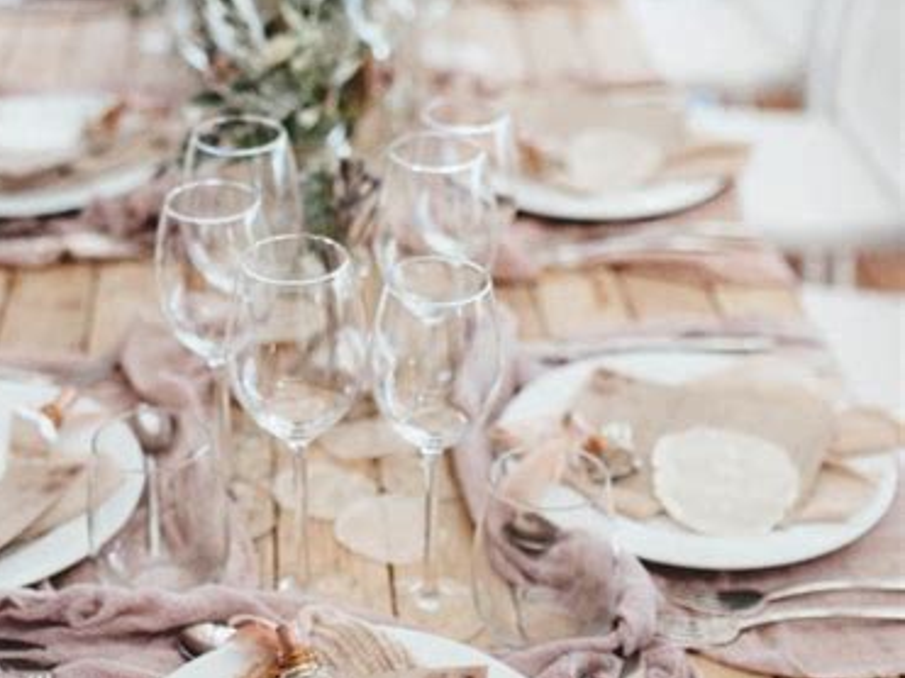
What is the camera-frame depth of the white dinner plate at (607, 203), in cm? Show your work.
Edges: (510, 201), (723, 193)
Real size parallel to the image plane ≈ 21.8 cm
Size in pixels = sqrt((723 - 510)^2 + (201 - 193)^2) = 213 px
Focal length ≈ 1790 px
Depth = focal length * real size / size in pixels = 1790 * 21.8 / 213 = 183.2 cm
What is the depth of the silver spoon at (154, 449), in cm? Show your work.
Edges: (141, 402), (160, 559)
Real size parallel to the image plane ≈ 12.8 cm
Size in pixels = sqrt((160 - 141)^2 + (559 - 402)^2) = 158 px
Depth = focal length * real size / size in pixels = 1790 * 12.8 / 158 = 145.0 cm
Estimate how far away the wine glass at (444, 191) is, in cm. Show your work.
Edges: (432, 130), (432, 254)
Real size parallel to the image plane ≈ 10.6 cm
Size in pixels = 254 - 130 = 124 px
Depth = focal length * real size / size in pixels = 1790 * 10.6 / 124 = 153.0 cm
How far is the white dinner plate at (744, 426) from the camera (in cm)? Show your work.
Edges: (497, 451), (897, 451)
Real size parallel to the image plane ≈ 28.9 cm
Size in pixels = 897 - 497 = 400 px
Depth = focal length * real size / size in pixels = 1790 * 28.9 / 400 = 129.3 cm
